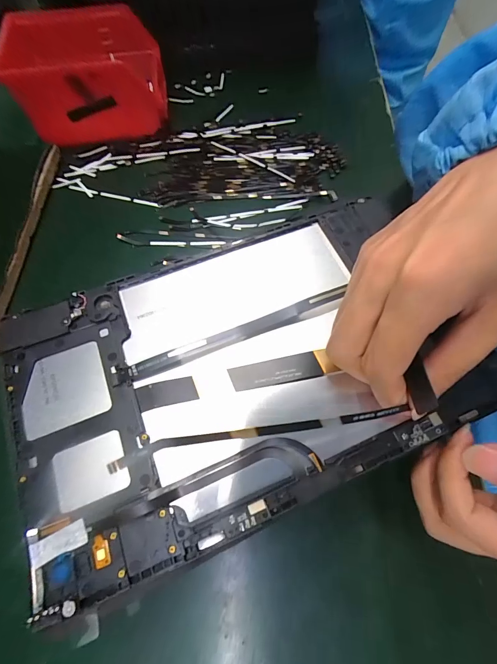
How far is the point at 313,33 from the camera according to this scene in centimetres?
46.4

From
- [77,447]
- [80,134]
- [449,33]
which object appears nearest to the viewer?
[77,447]

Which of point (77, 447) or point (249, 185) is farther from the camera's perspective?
point (249, 185)

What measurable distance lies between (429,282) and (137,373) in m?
0.137

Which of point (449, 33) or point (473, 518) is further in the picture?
point (449, 33)

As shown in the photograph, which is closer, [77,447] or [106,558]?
[106,558]

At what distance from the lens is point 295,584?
0.605 feet

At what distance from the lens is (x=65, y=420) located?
157 millimetres

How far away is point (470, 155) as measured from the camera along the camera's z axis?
0.140 metres

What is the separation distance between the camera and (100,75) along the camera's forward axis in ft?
1.015

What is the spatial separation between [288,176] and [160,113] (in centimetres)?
14.9

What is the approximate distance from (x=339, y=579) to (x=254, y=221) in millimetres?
287

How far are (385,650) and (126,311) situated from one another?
0.243 meters

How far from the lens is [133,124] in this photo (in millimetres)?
352

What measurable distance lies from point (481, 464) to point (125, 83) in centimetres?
40.4

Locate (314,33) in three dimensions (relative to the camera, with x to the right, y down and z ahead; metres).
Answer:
(0.093, -0.416, 0.464)

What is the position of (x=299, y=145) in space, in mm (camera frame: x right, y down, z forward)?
(54, -193, 340)

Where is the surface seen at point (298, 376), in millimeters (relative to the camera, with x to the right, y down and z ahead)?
(26, 23, 162)

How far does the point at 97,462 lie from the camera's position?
0.148 metres

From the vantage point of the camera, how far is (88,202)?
33.1cm

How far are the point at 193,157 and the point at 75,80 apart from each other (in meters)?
0.119

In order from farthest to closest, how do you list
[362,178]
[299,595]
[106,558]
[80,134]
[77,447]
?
[80,134], [362,178], [299,595], [77,447], [106,558]

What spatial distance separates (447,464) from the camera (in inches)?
5.57
